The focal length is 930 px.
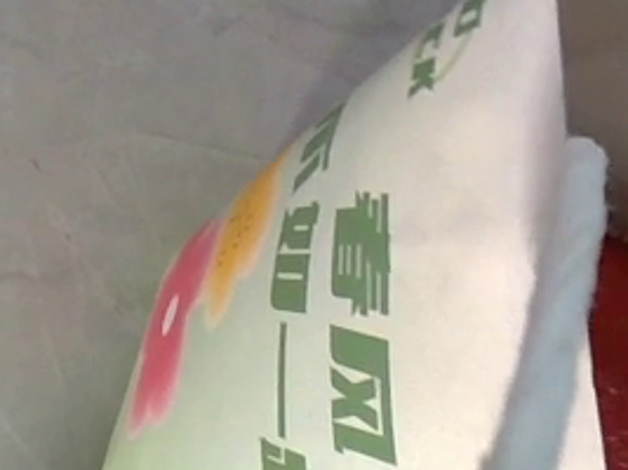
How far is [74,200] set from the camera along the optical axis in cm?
32.8

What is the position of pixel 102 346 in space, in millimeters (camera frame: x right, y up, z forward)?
(-76, -40, 333)

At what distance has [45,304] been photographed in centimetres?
32.4

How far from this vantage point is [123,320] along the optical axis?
336 millimetres

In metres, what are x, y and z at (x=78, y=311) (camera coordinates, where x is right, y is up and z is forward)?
(-0.083, -0.027, 0.329)

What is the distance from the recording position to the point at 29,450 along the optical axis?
322 mm

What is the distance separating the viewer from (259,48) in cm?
36.1

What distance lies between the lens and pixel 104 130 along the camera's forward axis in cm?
33.3

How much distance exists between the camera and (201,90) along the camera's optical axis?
35.0cm

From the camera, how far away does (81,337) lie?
0.330 meters

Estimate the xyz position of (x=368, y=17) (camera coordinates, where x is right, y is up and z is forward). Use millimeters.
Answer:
(23, 91, 383)

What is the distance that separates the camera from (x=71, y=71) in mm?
327
